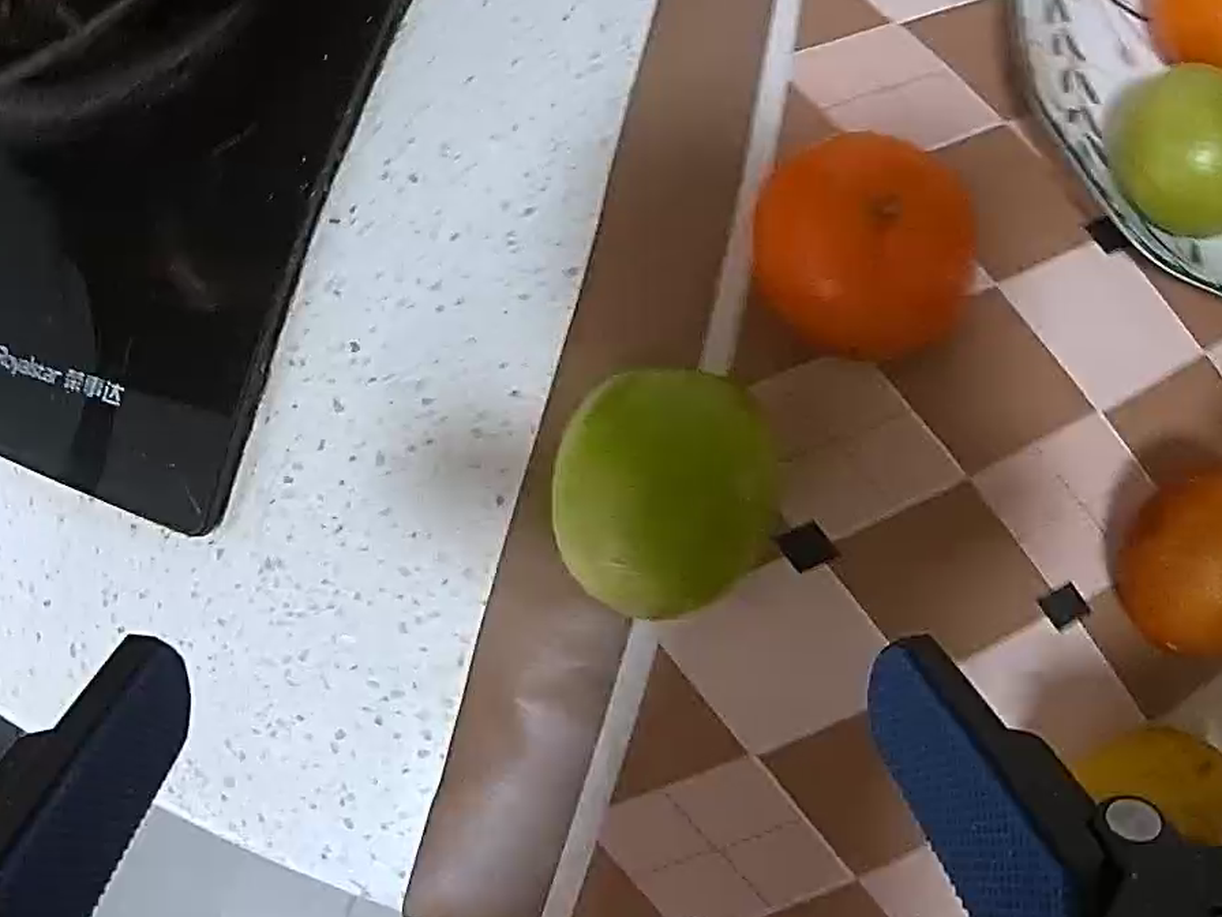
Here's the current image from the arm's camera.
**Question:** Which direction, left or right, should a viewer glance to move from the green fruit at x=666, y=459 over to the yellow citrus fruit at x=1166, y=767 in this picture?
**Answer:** right

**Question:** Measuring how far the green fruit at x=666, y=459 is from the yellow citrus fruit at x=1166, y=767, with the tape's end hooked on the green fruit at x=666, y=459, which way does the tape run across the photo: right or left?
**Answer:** right

